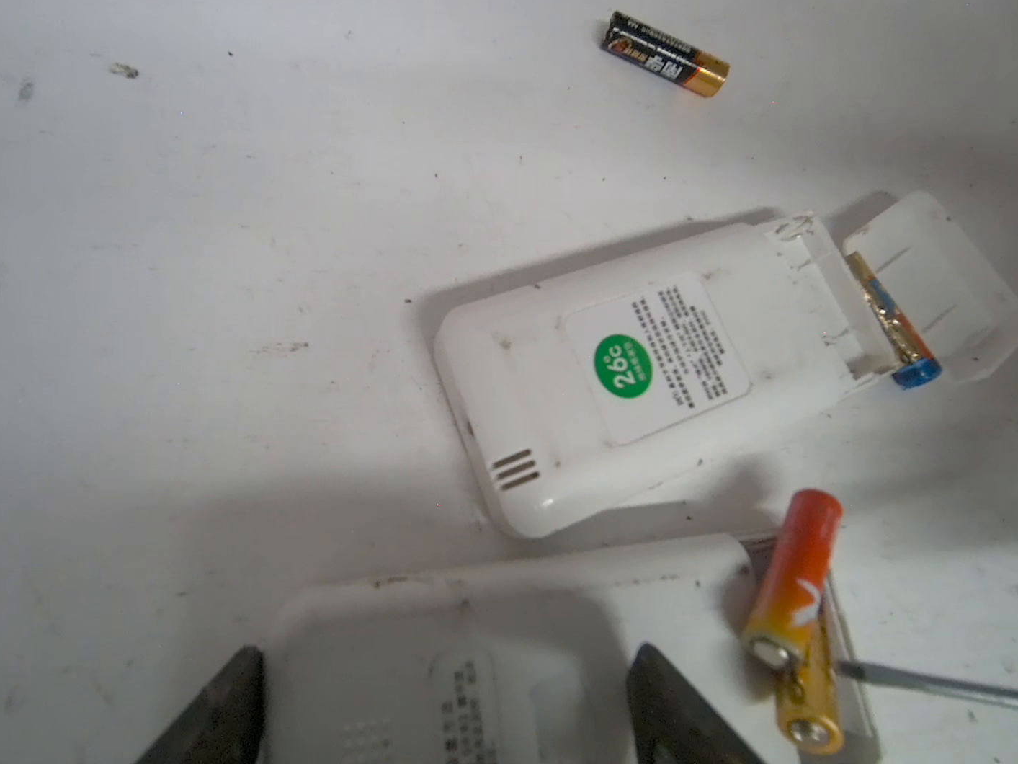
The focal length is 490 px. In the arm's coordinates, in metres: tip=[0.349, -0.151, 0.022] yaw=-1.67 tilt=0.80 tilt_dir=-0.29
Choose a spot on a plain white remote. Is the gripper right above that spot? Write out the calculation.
Plain white remote: pixel (539, 590)
Spot straight below the gripper: (438, 671)
Error right in the picture ≈ 0.022 m
Error up in the picture ≈ 0.013 m
Picture right, in the arm's axes = (cos(yaw), sin(yaw)) = (cos(-1.67), sin(-1.67)) = (-0.099, -0.995)
Picture up, in the arm's axes = (-sin(yaw), cos(yaw)) = (0.995, -0.099)
Move = error right × picture right + error up × picture up = 0.022 × (-0.099, -0.995) + 0.013 × (0.995, -0.099) = (0.011, -0.023) m
New position = tip + move = (0.349, -0.151) + (0.011, -0.023) = (0.360, -0.174) m
Length of the move = √(0.011² + (-0.023)²) = 0.025 m
Lined up (within 0.02 m)? 0.025 ≥ 0.02, so no
